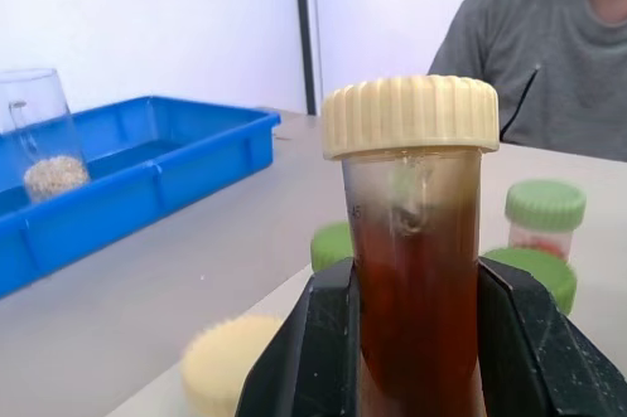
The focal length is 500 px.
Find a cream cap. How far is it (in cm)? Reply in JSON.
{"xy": [420, 110], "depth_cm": 7.7}
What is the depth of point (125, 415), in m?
0.253
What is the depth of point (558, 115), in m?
0.798
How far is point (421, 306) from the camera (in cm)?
8.5
